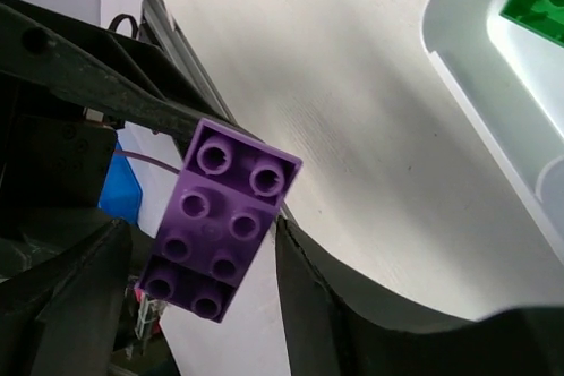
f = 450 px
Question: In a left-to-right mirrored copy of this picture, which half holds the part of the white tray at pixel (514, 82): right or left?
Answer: Left.

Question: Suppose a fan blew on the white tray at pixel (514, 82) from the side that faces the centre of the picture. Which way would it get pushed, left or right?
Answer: Right.

